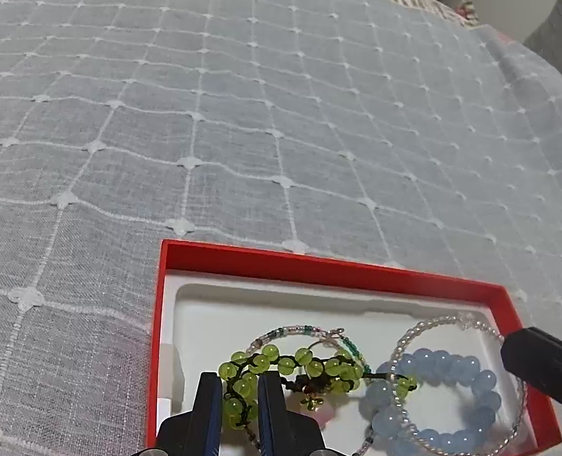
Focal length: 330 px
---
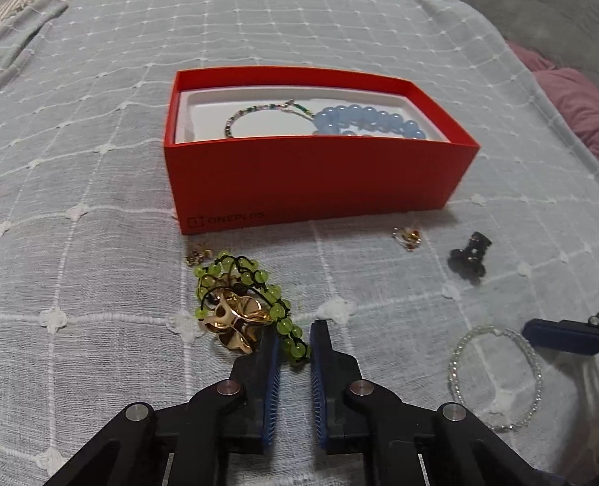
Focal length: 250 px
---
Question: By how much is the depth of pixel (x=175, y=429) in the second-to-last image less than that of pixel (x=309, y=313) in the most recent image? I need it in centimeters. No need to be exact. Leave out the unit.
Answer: 5

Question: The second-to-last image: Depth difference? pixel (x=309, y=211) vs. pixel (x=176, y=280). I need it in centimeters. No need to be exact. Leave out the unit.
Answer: 14

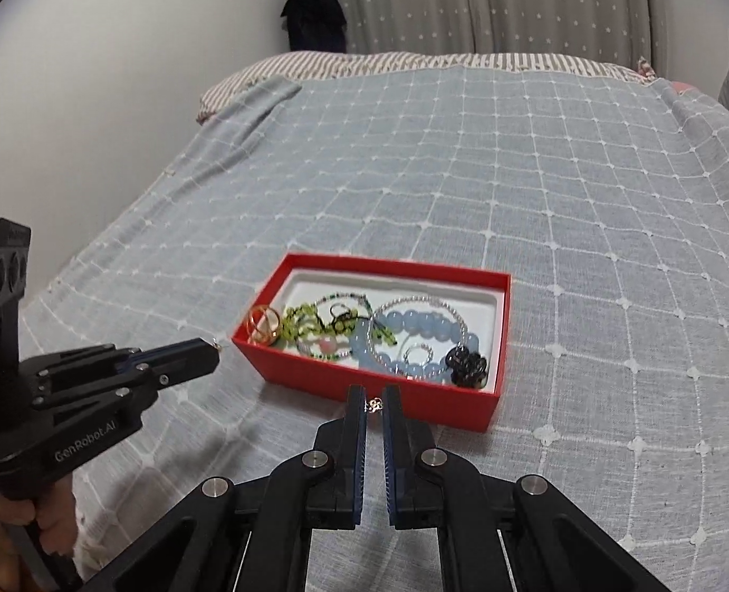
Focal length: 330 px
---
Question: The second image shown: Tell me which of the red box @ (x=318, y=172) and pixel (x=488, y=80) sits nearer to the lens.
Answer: red box @ (x=318, y=172)

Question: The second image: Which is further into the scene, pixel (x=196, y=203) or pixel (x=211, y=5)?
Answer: pixel (x=211, y=5)

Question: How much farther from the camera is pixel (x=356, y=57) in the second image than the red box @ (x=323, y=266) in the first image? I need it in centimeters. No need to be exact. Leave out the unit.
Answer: 28

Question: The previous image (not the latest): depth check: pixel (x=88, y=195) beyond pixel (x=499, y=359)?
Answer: Yes

